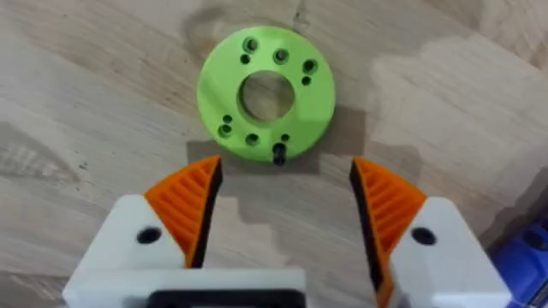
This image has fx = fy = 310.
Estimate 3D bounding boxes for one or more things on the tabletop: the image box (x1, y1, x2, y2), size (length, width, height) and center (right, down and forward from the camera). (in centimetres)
1. green ring: [197, 27, 335, 162], [8.6, 8.5, 2.0], [-0.5, -4.0, 21.0] cm

